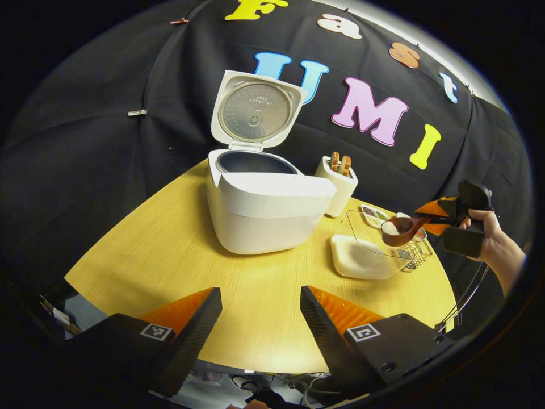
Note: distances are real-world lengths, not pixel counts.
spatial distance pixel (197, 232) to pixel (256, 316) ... 0.246m.
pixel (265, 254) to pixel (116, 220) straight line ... 0.793m.
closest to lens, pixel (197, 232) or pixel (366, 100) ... Pixel (197, 232).
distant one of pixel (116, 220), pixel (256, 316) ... Pixel (116, 220).
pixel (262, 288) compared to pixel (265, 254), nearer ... Pixel (262, 288).
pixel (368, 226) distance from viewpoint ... 0.611m.
